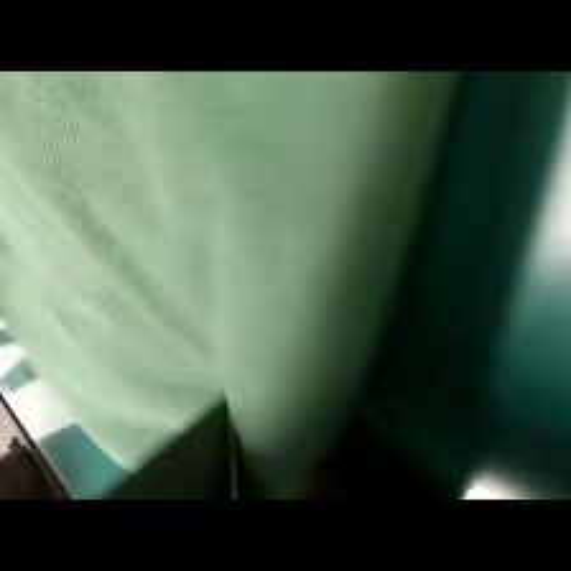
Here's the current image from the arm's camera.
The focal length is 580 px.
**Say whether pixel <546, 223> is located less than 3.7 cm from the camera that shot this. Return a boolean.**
False

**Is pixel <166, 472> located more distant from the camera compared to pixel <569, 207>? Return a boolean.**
True

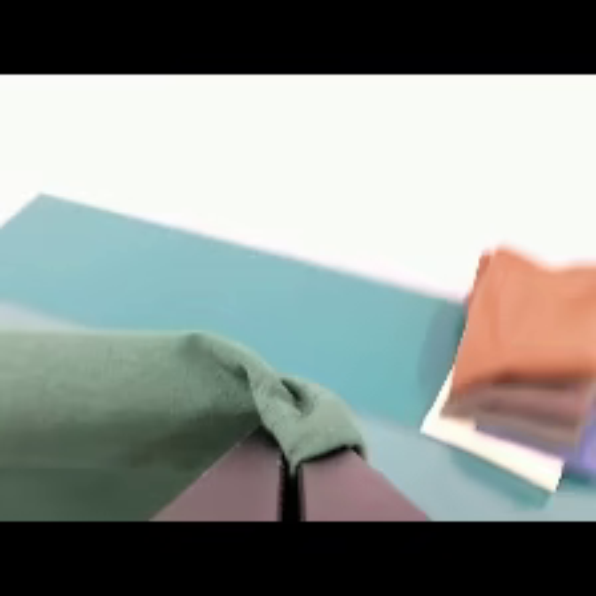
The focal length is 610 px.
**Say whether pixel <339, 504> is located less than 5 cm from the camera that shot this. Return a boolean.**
False

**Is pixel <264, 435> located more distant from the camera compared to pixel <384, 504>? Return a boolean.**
True

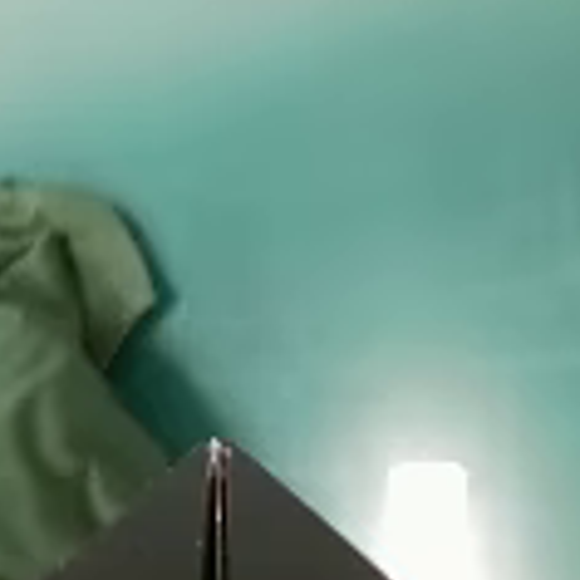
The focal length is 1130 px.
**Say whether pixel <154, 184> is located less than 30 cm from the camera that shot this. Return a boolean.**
False

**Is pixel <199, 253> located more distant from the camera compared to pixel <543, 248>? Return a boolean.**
True

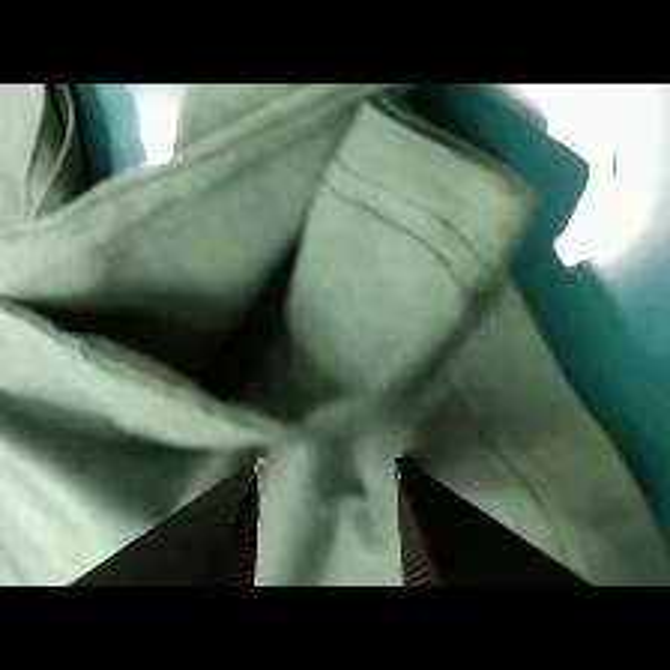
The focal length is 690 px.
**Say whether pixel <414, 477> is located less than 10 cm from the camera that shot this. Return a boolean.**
False

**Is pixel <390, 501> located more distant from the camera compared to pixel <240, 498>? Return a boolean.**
True

